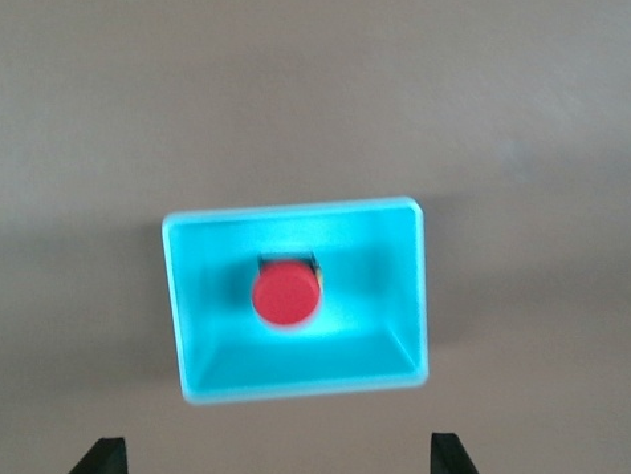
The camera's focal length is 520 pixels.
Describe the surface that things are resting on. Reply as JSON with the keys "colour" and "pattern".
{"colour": "greyish brown", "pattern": "plain"}
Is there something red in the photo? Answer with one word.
Yes
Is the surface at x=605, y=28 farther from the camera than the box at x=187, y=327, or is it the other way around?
the surface at x=605, y=28
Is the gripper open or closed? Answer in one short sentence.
The gripper is open.
